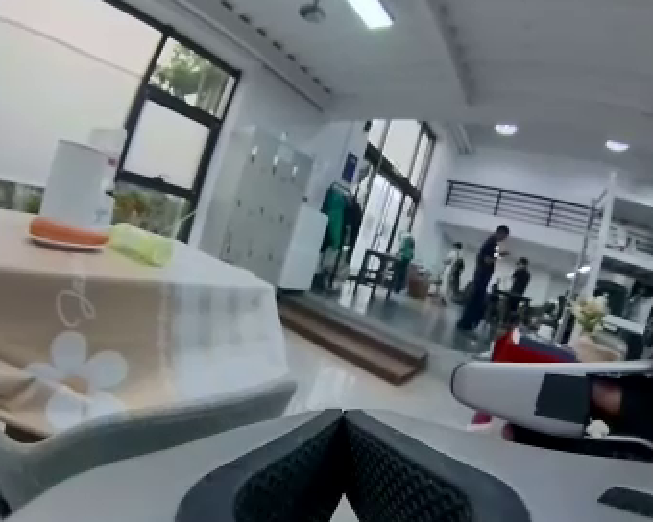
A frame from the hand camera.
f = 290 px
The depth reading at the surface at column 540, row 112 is 7ft.
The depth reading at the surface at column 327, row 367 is 7ft.
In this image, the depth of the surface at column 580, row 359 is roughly 3ft.
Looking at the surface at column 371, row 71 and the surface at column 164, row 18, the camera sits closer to the surface at column 164, row 18.
